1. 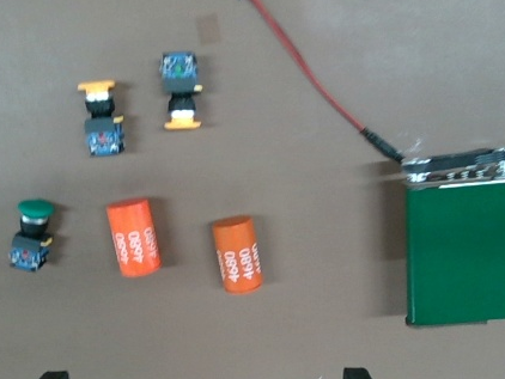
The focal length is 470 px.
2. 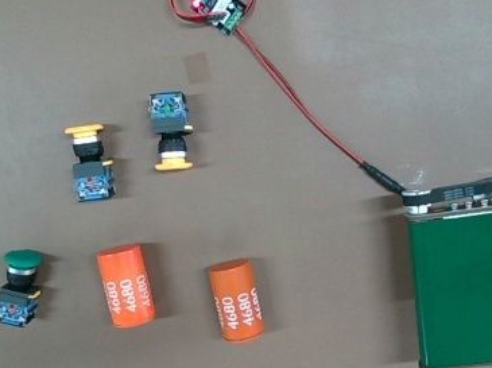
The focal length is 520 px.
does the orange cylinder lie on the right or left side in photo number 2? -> left
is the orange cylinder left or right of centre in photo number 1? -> left
